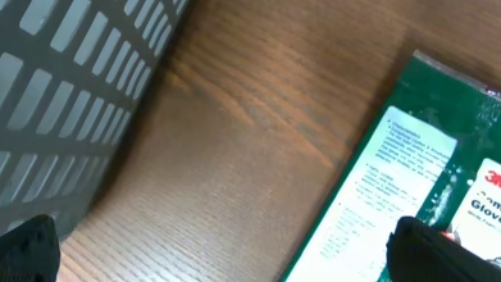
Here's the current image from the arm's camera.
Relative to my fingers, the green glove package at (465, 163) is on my right.
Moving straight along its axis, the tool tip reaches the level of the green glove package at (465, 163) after 161 mm.
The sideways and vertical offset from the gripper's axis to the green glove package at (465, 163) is 168 mm to the right and 94 mm down.
